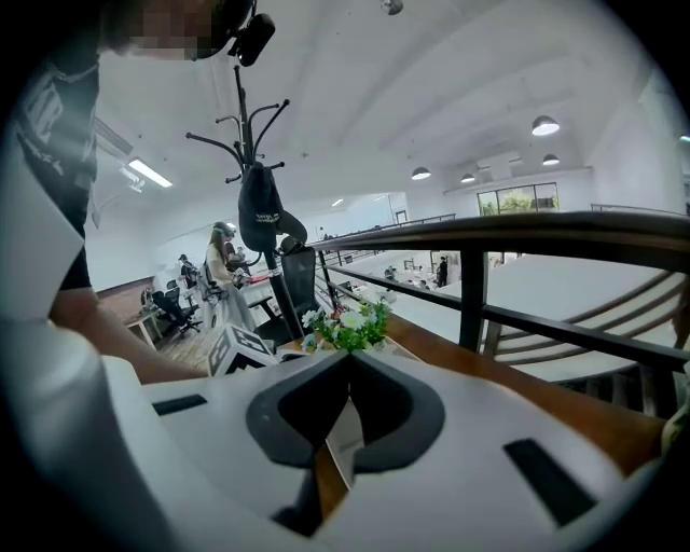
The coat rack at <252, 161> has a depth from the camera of 0.43 m.
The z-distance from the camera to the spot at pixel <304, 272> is 1.34 m.
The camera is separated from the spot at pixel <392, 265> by 4.33 m.
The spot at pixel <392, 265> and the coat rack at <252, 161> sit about 4.19 m from each other.
